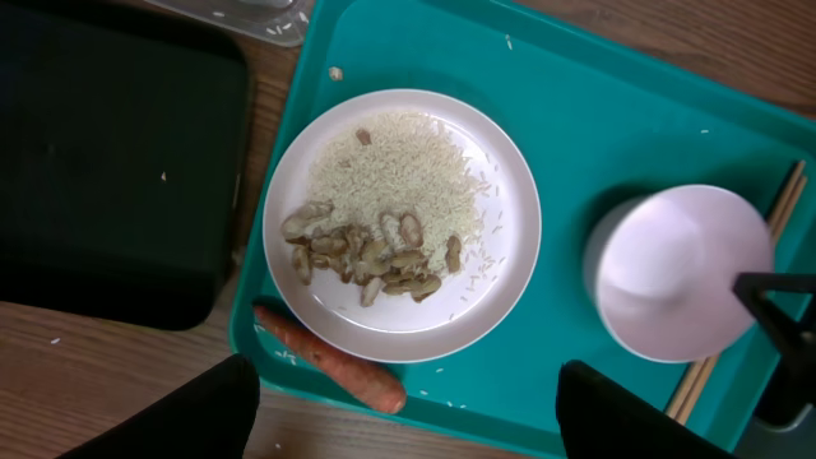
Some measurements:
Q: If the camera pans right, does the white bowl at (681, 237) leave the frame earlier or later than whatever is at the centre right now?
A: later
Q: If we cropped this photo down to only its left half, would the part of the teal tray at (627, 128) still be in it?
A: no
